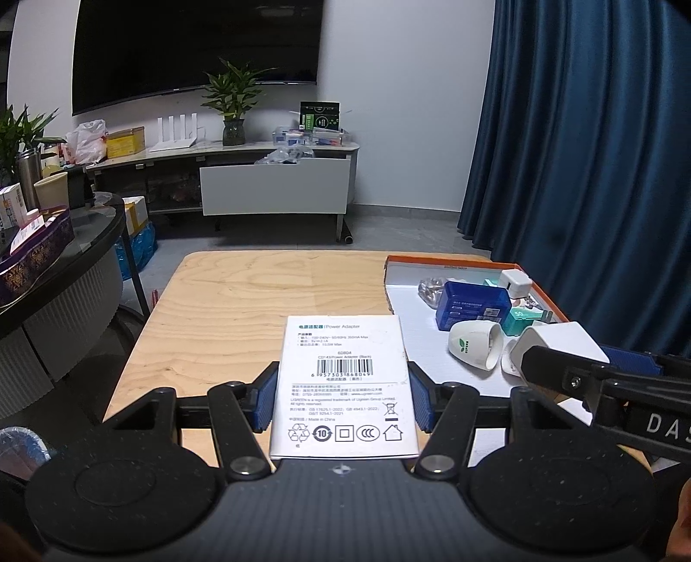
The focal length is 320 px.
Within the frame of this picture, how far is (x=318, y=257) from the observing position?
546 mm

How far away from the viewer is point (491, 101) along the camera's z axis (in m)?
1.287

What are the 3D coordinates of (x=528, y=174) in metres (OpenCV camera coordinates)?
(0.816, -0.536, 1.187)

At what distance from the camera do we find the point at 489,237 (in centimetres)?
156.0

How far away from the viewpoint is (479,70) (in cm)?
133.1

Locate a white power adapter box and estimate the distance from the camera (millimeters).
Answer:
(344, 385), 134 millimeters

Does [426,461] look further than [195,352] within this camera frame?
No

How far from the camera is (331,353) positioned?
146 mm

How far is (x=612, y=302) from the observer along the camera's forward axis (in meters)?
0.802

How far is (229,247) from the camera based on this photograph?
4.501 ft

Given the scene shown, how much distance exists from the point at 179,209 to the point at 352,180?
811 mm

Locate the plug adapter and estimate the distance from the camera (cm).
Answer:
(557, 342), 14.0 cm

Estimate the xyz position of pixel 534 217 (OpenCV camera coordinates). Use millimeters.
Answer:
(805, -332, 1165)

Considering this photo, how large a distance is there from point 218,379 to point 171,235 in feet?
4.606

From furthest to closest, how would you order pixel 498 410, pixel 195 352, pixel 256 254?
pixel 256 254 > pixel 195 352 > pixel 498 410

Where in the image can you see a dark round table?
(65, 264)

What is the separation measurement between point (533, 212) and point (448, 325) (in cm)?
111.1

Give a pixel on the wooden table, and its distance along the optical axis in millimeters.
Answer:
(242, 311), 402 millimeters

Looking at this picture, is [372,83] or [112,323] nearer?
[112,323]

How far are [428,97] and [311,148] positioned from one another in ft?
2.507

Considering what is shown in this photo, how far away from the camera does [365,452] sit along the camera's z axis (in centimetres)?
11.2
